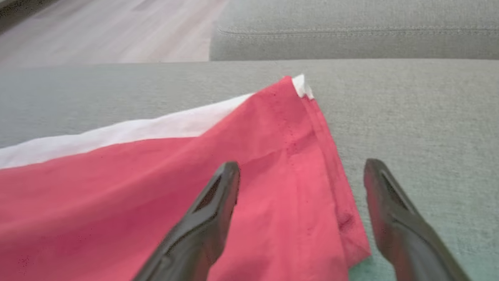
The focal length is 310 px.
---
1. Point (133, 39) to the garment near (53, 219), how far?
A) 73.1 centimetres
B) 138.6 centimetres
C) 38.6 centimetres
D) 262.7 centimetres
B
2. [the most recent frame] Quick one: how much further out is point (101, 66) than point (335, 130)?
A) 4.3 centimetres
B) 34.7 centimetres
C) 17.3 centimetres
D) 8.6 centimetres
C
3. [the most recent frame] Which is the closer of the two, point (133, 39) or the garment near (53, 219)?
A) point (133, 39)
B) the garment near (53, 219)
B
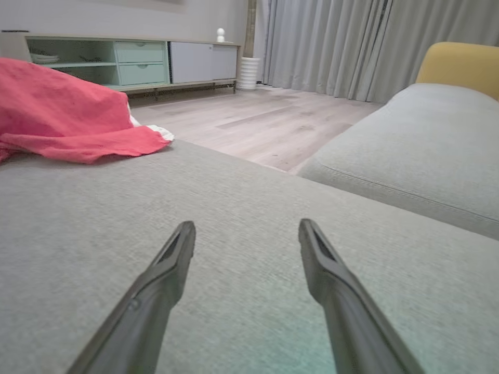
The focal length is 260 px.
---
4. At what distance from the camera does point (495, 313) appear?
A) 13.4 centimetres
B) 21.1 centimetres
A
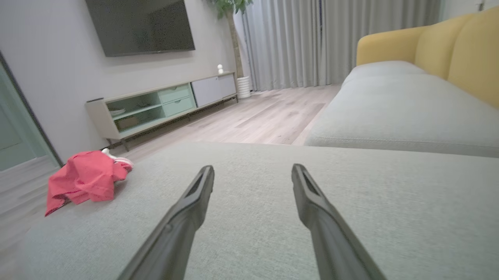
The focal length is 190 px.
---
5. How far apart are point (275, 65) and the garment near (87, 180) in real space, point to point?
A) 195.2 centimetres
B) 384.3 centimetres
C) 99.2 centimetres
B
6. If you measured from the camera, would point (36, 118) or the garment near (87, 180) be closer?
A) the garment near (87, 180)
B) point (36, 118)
A
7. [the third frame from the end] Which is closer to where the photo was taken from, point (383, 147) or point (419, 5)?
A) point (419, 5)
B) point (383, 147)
B
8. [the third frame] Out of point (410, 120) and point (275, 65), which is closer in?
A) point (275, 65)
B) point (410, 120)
B
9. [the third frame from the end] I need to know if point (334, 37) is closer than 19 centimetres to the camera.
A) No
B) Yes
A
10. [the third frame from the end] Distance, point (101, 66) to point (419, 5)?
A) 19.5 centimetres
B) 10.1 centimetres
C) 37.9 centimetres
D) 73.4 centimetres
C
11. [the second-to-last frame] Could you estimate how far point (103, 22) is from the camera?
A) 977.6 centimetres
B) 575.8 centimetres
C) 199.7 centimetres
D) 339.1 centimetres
C
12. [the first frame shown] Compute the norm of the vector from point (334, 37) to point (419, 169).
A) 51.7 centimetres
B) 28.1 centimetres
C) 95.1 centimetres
B
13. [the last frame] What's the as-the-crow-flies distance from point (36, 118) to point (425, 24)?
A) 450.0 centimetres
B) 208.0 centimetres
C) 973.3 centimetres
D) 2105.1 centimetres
A
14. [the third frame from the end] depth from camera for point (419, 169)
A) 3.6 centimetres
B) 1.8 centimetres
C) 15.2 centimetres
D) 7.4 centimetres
C
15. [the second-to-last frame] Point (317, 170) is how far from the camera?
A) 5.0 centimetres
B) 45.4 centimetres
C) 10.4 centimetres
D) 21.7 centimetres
B
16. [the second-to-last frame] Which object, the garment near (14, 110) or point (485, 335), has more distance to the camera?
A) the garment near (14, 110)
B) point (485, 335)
A
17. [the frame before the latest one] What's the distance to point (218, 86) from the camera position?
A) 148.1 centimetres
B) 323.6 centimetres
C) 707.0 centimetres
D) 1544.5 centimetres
B
